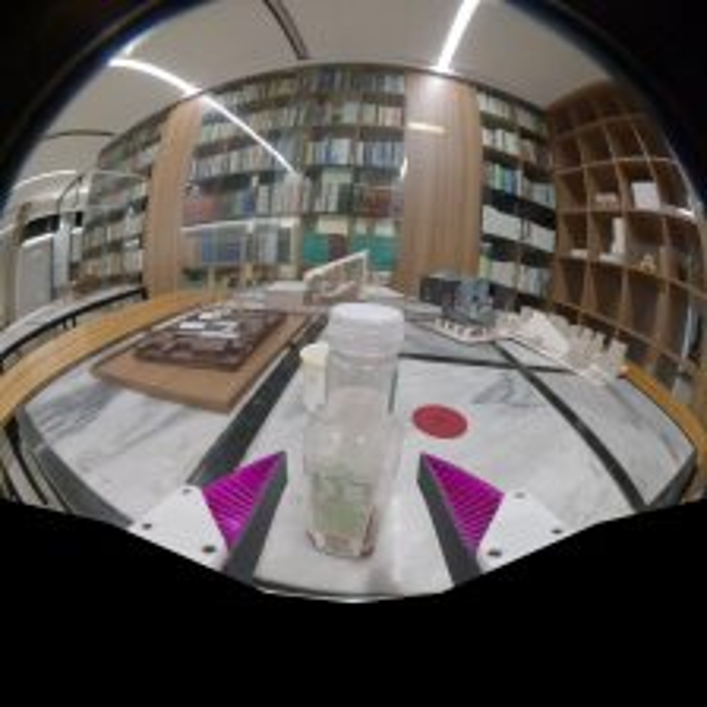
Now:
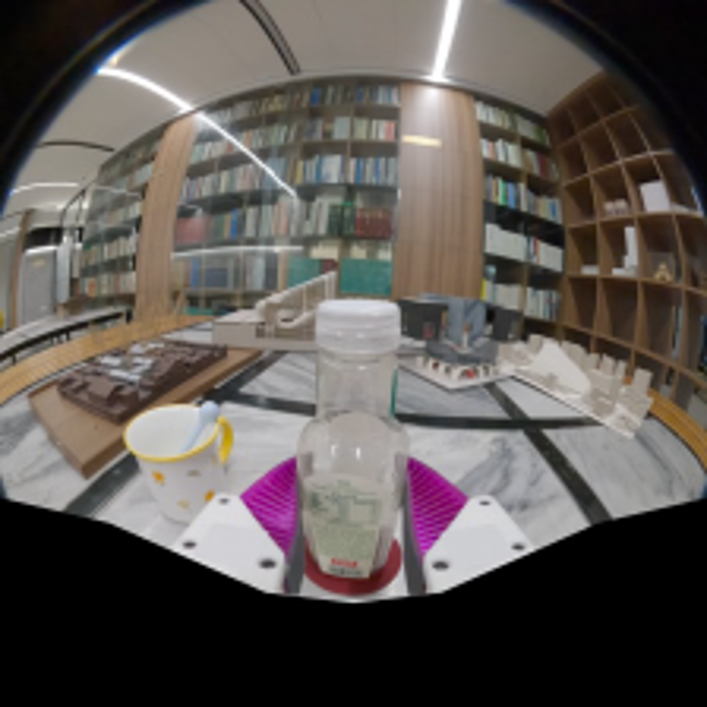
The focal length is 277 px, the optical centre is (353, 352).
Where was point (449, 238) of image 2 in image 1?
[450, 218]
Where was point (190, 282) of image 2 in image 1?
[201, 257]
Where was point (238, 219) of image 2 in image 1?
[249, 197]
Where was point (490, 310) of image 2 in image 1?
[492, 287]
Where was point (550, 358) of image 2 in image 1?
[538, 325]
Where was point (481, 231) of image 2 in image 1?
[479, 213]
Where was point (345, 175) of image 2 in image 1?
[354, 157]
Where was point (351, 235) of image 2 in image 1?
[360, 212]
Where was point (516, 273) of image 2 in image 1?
[510, 251]
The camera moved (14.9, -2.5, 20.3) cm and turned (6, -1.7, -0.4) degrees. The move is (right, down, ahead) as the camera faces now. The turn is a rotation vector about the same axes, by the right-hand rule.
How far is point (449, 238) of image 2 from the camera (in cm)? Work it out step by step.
In image 1: (450, 218)
Lens distortion: too large to triangulate
Depth by eye: about 202.6 cm
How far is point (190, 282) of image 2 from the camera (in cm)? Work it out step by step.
In image 1: (201, 257)
Lens distortion: too large to triangulate
Depth by eye: about 241.1 cm
